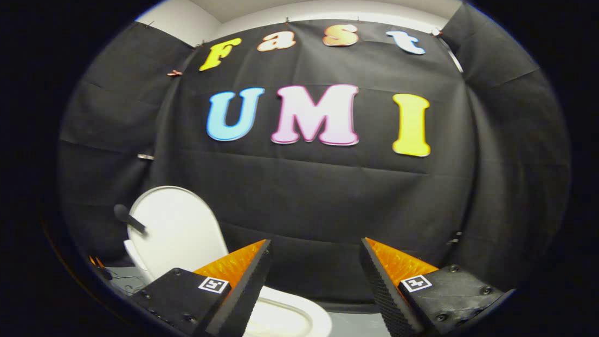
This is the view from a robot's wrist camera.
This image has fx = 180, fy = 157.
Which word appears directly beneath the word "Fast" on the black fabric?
The word "UMI"
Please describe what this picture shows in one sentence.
A wide-angle view shows two gripper fingers with orange parts in front of a white toilet-like object with its lid raised, against black fabric bearing colourful letters that read "Fast UMI".
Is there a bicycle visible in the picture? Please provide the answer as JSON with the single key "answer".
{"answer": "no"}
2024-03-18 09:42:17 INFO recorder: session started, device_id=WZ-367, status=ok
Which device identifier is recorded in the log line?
The device identifier recorded in the log line is WZ-367.
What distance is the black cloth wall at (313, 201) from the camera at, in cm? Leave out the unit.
72.5
